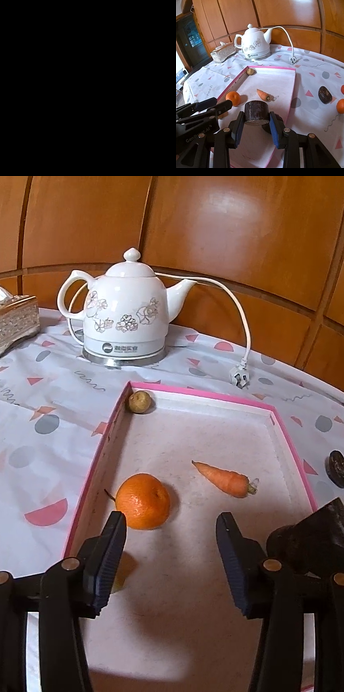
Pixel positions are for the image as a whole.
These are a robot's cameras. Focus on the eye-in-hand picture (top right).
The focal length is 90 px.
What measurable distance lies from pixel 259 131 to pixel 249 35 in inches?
15.96

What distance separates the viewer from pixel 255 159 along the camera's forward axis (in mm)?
114

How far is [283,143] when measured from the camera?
61 millimetres

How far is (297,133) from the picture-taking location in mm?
142

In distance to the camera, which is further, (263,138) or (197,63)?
(197,63)

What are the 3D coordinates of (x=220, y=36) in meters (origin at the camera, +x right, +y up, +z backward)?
(-0.435, 0.547, -0.787)

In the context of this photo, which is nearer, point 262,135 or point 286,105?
point 262,135

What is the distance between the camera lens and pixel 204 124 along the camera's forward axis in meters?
0.07

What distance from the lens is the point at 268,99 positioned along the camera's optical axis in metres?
0.21

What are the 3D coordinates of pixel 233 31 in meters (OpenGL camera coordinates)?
(-0.225, 0.474, -0.632)

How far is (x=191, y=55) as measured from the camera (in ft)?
9.83

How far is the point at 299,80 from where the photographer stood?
0.851 feet

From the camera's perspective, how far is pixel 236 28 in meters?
0.59

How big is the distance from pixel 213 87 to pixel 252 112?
0.994ft

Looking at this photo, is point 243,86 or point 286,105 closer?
point 286,105

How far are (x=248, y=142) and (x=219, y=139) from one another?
114mm

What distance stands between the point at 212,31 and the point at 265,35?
86.1 cm
